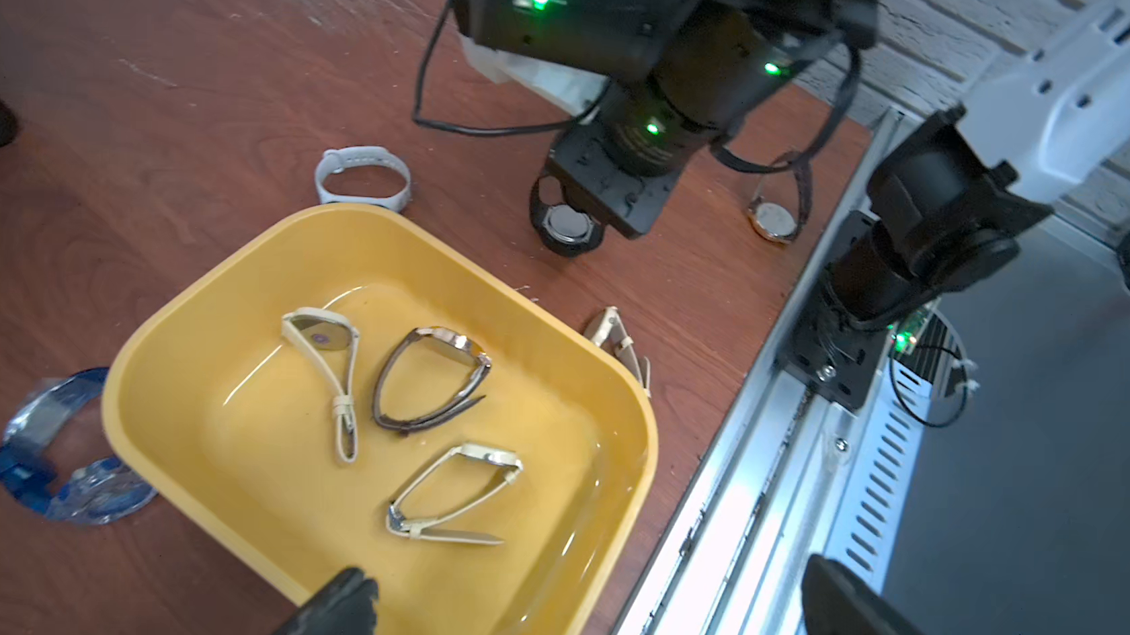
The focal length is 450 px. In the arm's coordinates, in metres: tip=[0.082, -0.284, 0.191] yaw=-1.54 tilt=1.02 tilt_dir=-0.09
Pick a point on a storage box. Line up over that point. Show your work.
Storage box: pixel (167, 359)
Spot straight below the gripper: (534, 592)
Offset right in the picture ≈ -0.188 m
Offset up in the picture ≈ 0.092 m
Picture right, in the arm's axes = (cos(yaw), sin(yaw)) = (cos(-1.54), sin(-1.54)) = (0.031, -1.000)
Picture up, in the arm's axes = (-sin(yaw), cos(yaw)) = (1.000, 0.031)
Move = offset right · picture right + offset up · picture up = -0.188 · (0.031, -1.000) + 0.092 · (1.000, 0.031) = (0.086, 0.191) m
Goal = tip + move = (0.082, -0.284) + (0.086, 0.191) = (0.168, -0.093) m
Length of the move = √(0.086² + 0.191²) = 0.209 m
Lined up before the move (within 0.02 m)? 0.209 ≥ 0.02, so no
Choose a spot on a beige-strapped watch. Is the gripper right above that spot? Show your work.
Beige-strapped watch: pixel (318, 332)
Spot straight below the gripper: (534, 592)
Offset right in the picture ≈ -0.142 m
Offset up in the picture ≈ 0.131 m
Picture right, in the arm's axes = (cos(yaw), sin(yaw)) = (cos(-1.54), sin(-1.54)) = (0.031, -1.000)
Picture up, in the arm's axes = (-sin(yaw), cos(yaw)) = (1.000, 0.031)
Move = offset right · picture right + offset up · picture up = -0.142 · (0.031, -1.000) + 0.131 · (1.000, 0.031) = (0.127, 0.146) m
Goal = tip + move = (0.082, -0.284) + (0.127, 0.146) = (0.209, -0.138) m
Length of the move = √(0.127² + 0.146²) = 0.194 m
Lined up (within 0.02 m)? 0.194 ≥ 0.02, so no
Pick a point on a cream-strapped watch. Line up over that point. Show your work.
Cream-strapped watch: pixel (489, 457)
Spot straight below the gripper: (534, 592)
Offset right in the picture ≈ -0.031 m
Offset up in the picture ≈ 0.062 m
Picture right, in the arm's axes = (cos(yaw), sin(yaw)) = (cos(-1.54), sin(-1.54)) = (0.031, -1.000)
Picture up, in the arm's axes = (-sin(yaw), cos(yaw)) = (1.000, 0.031)
Move = offset right · picture right + offset up · picture up = -0.031 · (0.031, -1.000) + 0.062 · (1.000, 0.031) = (0.061, 0.033) m
Goal = tip + move = (0.082, -0.284) + (0.061, 0.033) = (0.143, -0.251) m
Length of the move = √(0.061² + 0.033²) = 0.069 m
Lined up before the move (within 0.02 m)? 0.069 ≥ 0.02, so no
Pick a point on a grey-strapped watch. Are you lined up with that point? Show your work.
Grey-strapped watch: pixel (448, 339)
Spot straight below the gripper: (534, 592)
Offset right in the picture ≈ -0.063 m
Offset up in the picture ≈ 0.126 m
Picture right, in the arm's axes = (cos(yaw), sin(yaw)) = (cos(-1.54), sin(-1.54)) = (0.031, -1.000)
Picture up, in the arm's axes = (-sin(yaw), cos(yaw)) = (1.000, 0.031)
Move = offset right · picture right + offset up · picture up = -0.063 · (0.031, -1.000) + 0.126 · (1.000, 0.031) = (0.124, 0.067) m
Goal = tip + move = (0.082, -0.284) + (0.124, 0.067) = (0.206, -0.217) m
Length of the move = √(0.124² + 0.067²) = 0.141 m
Lined up (within 0.02 m)? 0.141 ≥ 0.02, so no
